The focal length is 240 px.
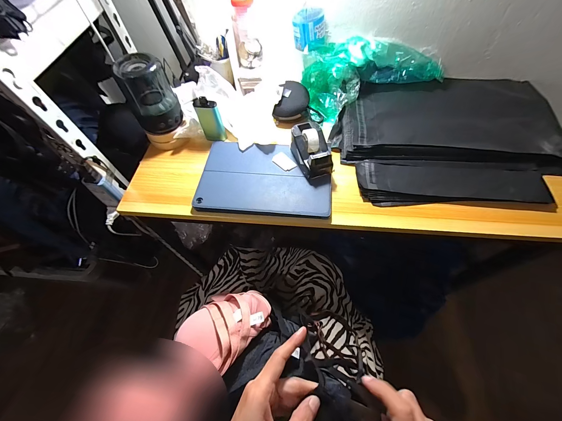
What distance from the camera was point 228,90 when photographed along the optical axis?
0.512m

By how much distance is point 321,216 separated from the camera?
15.63 inches

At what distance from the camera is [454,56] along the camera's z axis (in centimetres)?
51.7

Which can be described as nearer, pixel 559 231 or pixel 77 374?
pixel 559 231

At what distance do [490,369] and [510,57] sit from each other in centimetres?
95.2

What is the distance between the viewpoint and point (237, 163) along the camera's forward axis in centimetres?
46.0

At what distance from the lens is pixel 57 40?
348 millimetres

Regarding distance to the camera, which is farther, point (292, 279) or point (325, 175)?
point (292, 279)

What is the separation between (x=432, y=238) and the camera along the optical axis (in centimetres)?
65.3

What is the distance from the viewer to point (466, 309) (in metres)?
0.893

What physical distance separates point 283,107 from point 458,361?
40.44 inches

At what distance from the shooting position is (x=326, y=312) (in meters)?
0.470

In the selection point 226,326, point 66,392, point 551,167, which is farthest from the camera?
point 66,392

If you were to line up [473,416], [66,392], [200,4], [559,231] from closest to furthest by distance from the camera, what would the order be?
[559,231], [200,4], [473,416], [66,392]

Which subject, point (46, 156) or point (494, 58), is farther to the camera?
point (494, 58)

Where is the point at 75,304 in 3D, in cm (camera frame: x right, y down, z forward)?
(-83.4, 38.1, 96.6)

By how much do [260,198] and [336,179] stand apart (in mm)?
148

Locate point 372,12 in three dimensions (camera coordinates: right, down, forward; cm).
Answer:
(17.7, -38.6, 46.2)

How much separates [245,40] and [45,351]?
1.256 metres

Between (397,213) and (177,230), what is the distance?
461 mm

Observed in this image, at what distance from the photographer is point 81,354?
0.927 m

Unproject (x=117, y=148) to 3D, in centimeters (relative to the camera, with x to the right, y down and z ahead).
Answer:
(-39.2, -14.9, 57.1)

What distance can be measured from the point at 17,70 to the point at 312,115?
0.461 metres
